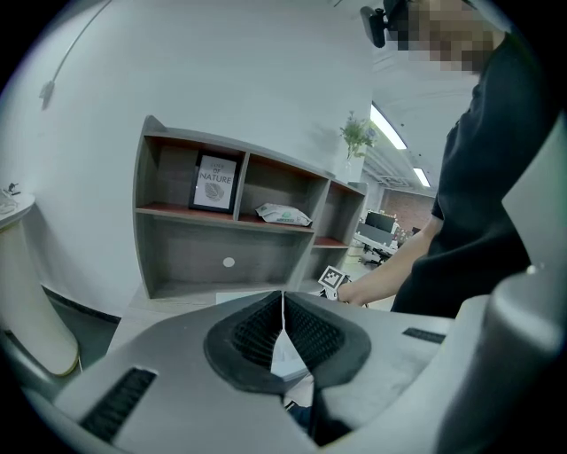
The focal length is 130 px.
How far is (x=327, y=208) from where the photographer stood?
682mm

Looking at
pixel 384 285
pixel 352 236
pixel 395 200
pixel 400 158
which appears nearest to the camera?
pixel 384 285

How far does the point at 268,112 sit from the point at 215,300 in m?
0.778

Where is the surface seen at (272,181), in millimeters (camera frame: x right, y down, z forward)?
(-44, -184, 528)

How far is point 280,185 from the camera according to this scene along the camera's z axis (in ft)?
1.794

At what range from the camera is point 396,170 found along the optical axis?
3.243 meters

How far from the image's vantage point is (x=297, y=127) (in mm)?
491

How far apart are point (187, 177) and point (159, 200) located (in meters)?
0.137

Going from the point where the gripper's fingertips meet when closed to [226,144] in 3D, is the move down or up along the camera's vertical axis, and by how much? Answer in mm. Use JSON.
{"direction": "up", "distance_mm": 279}

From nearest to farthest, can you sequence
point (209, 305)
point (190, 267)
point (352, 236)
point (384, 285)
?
point (384, 285) < point (209, 305) < point (190, 267) < point (352, 236)

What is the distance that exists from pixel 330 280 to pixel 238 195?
382 millimetres

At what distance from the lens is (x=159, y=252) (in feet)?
1.372

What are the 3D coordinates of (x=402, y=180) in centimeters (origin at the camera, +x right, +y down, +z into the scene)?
(399.9, -154.6, 348.3)

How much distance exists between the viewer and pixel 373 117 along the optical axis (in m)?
1.251

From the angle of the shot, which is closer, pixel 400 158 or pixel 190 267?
pixel 190 267

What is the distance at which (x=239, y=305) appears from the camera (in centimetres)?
8.3

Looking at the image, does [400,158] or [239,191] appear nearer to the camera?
[239,191]

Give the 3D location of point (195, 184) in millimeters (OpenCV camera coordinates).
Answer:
(-298, -141, 397)

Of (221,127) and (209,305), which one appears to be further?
(209,305)

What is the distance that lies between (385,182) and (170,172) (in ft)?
18.200

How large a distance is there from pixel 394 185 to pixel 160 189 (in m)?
6.077

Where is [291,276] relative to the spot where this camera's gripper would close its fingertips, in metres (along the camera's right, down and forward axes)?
(0.032, 0.203, 0.555)

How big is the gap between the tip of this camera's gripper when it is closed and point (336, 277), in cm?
33.6

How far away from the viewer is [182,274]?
484 millimetres

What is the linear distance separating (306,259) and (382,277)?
0.313 m

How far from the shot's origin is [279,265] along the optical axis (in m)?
0.680

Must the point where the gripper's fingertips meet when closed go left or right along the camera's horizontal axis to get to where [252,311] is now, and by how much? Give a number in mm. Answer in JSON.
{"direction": "left", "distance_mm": 27}
